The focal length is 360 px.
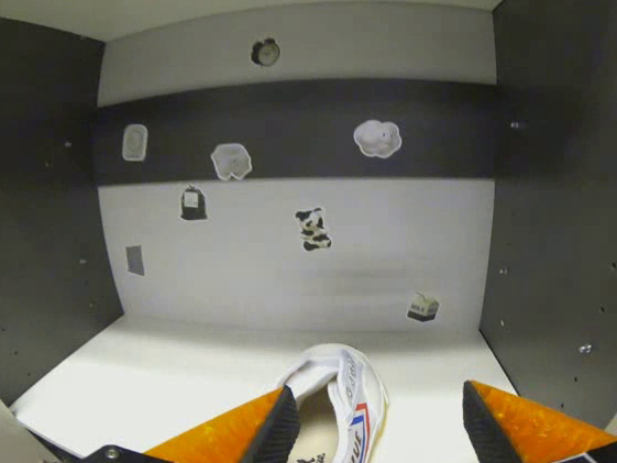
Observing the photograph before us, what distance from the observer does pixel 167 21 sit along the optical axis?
34.0cm

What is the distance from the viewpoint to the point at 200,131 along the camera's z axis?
0.38 meters

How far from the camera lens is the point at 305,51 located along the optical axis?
342 millimetres

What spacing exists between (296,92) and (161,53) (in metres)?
0.20

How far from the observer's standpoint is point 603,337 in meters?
0.15

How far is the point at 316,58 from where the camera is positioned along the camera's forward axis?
0.34 meters

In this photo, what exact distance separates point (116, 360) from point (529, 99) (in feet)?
1.81

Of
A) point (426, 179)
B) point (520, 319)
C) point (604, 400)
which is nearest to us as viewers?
point (604, 400)

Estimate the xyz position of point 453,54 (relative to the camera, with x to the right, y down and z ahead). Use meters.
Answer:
(0.151, -0.223, 0.316)

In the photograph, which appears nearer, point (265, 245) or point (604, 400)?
point (604, 400)

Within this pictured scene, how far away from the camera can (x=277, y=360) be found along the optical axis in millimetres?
381

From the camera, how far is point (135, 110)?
386 mm

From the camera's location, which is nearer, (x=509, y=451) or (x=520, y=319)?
(x=509, y=451)

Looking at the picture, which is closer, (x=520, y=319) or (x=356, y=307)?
(x=520, y=319)

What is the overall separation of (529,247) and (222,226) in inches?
13.13

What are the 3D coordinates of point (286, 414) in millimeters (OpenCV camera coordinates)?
(-13, 89, 133)

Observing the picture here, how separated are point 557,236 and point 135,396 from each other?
0.43 m

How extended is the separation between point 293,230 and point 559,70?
1.066 ft

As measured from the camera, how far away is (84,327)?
386mm

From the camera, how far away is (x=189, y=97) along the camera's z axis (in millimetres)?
374

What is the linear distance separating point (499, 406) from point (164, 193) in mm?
418

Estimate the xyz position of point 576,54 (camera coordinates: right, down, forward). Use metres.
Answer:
(0.174, -0.139, 0.155)

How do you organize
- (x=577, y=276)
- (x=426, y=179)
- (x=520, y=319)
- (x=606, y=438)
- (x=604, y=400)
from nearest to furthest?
(x=606, y=438), (x=604, y=400), (x=577, y=276), (x=520, y=319), (x=426, y=179)
